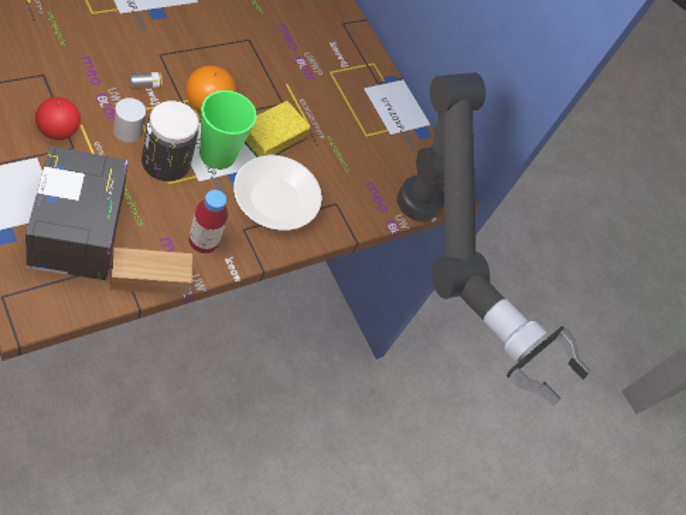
From the lens, the spot at pixel (294, 112) is about 5 ft away.
From the lens, the bottle at pixel (208, 222) is about 4 ft away.
From the lens, the spot at pixel (75, 116) is about 5 ft away.
From the lens, the cylinder at pixel (129, 119) is about 5 ft away.
